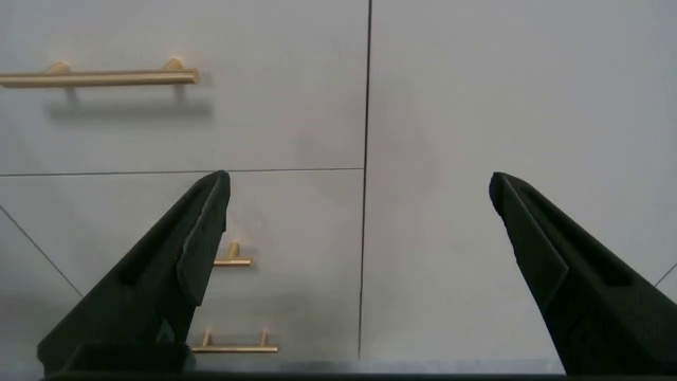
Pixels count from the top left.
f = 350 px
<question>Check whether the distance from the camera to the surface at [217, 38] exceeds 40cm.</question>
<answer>No</answer>
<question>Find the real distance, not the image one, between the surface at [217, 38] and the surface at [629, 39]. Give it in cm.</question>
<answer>Approximately 31.5cm.</answer>
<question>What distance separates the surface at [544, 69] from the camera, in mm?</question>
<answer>I'd estimate 281mm.</answer>
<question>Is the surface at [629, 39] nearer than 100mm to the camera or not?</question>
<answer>No</answer>
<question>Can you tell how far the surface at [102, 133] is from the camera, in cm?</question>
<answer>I'd say 31.0cm.</answer>
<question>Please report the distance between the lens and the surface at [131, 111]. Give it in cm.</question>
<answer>29.6cm or so.</answer>
